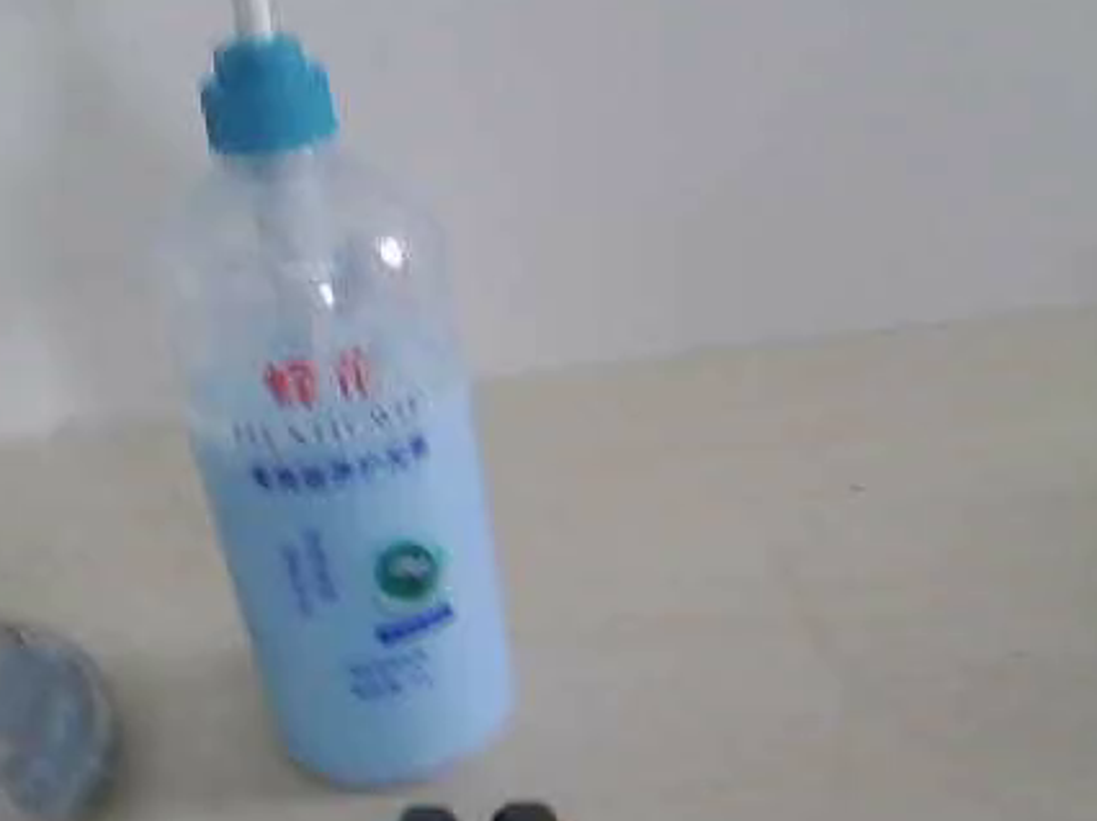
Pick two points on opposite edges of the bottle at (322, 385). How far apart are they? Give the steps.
Actual size ≈ 8.0 cm
Edge pixels: (187, 406), (462, 365)
Apparent size = √((462 − 187)² + (406 − 365)²) = 278 px
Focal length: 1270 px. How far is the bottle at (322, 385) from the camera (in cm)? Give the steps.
Distance = focal length × actual size / apparent size = 1270 × 8.0 / 278 = 36.5 cm
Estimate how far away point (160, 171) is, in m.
0.639
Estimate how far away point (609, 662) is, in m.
0.471
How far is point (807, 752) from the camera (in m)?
0.411
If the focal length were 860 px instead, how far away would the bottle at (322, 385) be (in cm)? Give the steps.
Distance = focal length × actual size / apparent size = 860 × 8.0 / 278 = 24.7 cm
